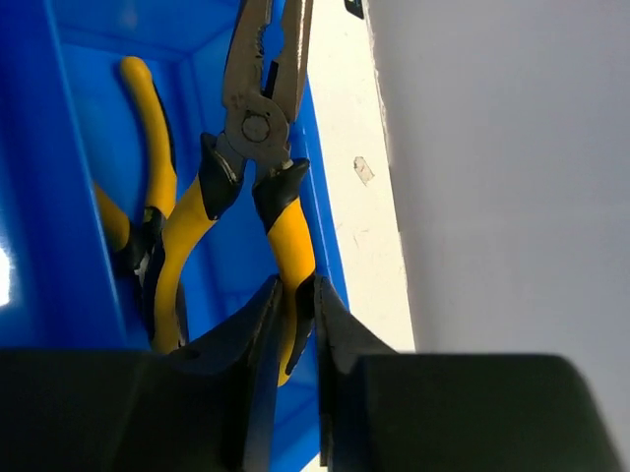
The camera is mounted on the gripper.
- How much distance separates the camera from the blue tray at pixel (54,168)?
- Looks like 12.9 centimetres.
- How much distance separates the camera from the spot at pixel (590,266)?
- Looks like 33.2 centimetres.
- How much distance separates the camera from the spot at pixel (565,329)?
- Looks like 35.1 centimetres.
